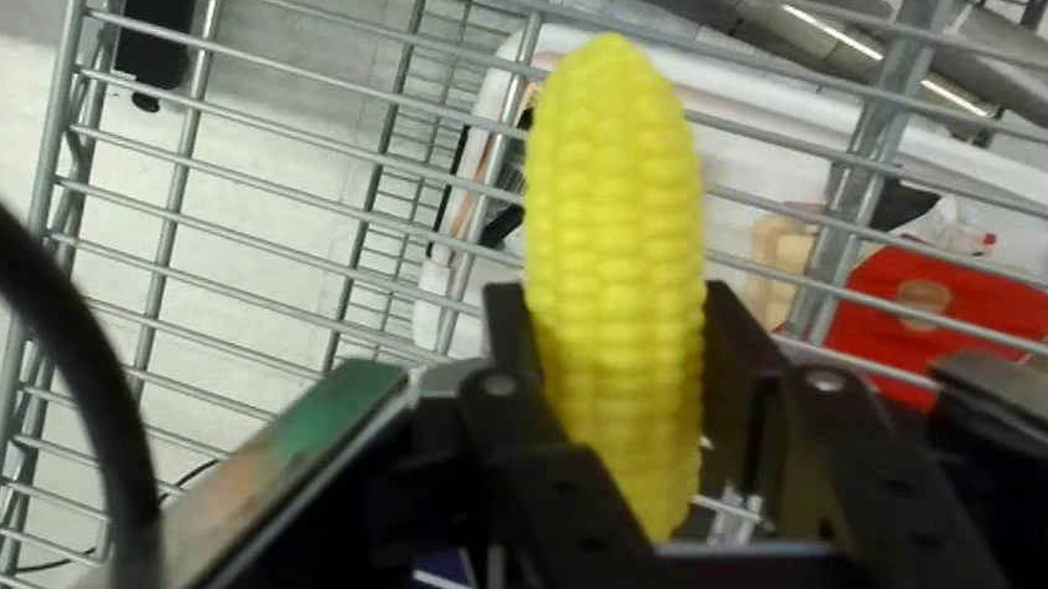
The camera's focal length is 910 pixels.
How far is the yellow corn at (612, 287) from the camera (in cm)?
15.0
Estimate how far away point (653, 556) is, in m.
0.084
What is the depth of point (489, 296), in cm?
15.8
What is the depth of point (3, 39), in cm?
105.7
